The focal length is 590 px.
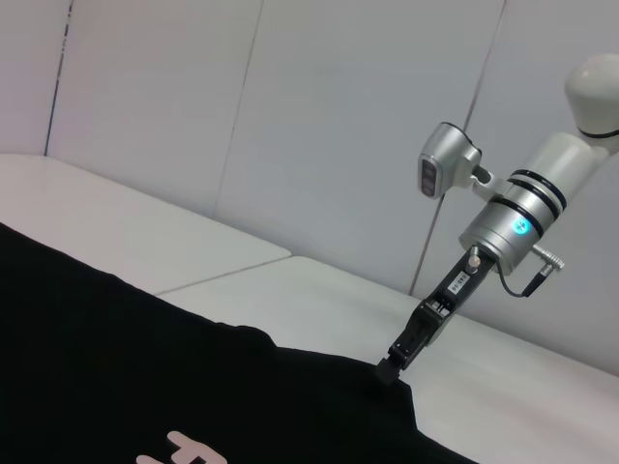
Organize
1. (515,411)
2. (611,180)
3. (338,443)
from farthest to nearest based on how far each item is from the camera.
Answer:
(611,180) > (515,411) > (338,443)

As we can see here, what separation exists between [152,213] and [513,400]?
1.936ft

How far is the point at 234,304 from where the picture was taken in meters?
0.646

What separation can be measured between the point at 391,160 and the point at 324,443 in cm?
50.1

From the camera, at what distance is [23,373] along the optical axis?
0.417 metres

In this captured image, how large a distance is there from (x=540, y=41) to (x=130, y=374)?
629 mm

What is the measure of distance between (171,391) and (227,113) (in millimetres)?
584

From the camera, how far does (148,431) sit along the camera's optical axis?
0.385 metres

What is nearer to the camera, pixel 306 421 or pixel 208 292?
pixel 306 421

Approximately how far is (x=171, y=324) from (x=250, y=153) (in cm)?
43.7

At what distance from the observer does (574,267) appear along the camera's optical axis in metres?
0.763

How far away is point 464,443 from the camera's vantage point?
48.6 cm

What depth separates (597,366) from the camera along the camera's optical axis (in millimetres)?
768

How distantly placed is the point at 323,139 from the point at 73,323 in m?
0.484

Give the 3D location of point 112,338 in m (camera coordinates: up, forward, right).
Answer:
(-0.087, 0.494, -0.158)

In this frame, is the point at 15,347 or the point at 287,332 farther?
the point at 287,332

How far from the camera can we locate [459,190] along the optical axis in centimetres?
80.0

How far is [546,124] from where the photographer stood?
2.464 feet

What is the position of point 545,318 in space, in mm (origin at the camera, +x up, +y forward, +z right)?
(-111, 785, 321)

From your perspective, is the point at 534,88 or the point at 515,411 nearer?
the point at 515,411

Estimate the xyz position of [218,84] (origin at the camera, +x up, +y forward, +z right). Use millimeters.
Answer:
(237, 930, -134)

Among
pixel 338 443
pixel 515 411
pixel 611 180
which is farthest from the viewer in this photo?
pixel 611 180

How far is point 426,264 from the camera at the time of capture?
0.835 metres
